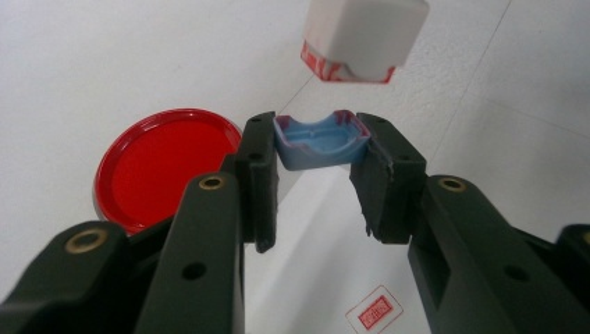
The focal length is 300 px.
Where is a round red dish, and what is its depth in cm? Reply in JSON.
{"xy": [173, 148], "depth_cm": 16.1}
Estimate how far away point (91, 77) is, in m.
0.21
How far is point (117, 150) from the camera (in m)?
0.16
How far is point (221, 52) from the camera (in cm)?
22.4
